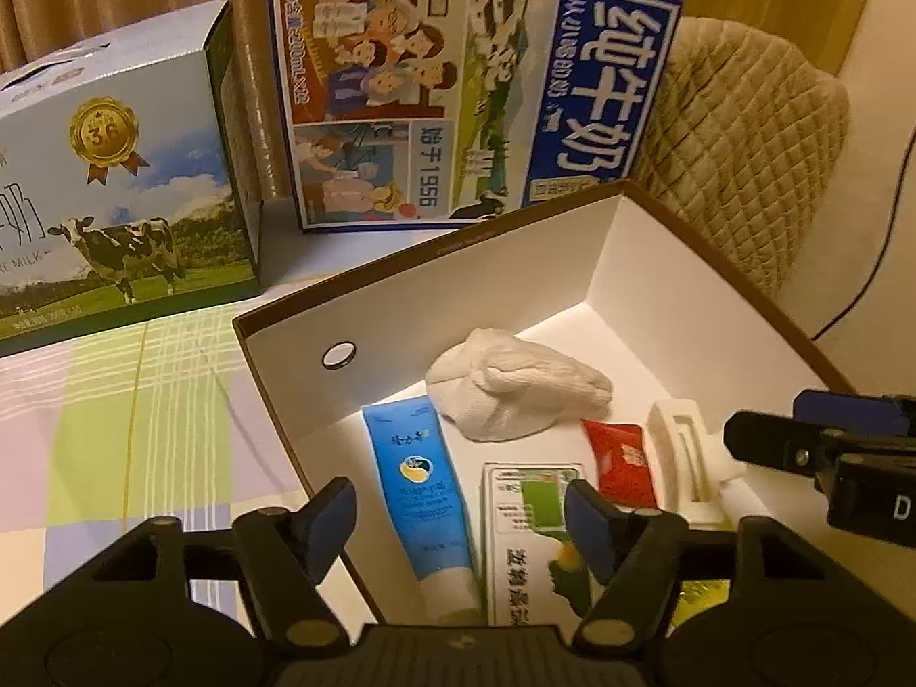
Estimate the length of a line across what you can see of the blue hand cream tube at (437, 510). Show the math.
Real span ≈ 4.0 cm
Edges: (392, 522), (463, 504)
Span in pixels = √((463 − 392)² + (522 − 504)²) = 73 px
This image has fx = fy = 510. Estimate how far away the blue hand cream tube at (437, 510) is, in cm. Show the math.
Distance from the camera = focal length × real span / span in pixels = 510 × 4.0 / 73 = 27.9 cm
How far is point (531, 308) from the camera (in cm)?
33.7
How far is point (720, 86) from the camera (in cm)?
39.4
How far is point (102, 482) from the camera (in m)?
0.259
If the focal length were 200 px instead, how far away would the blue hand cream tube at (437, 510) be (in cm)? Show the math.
Distance from the camera = focal length × real span / span in pixels = 200 × 4.0 / 73 = 11.0 cm
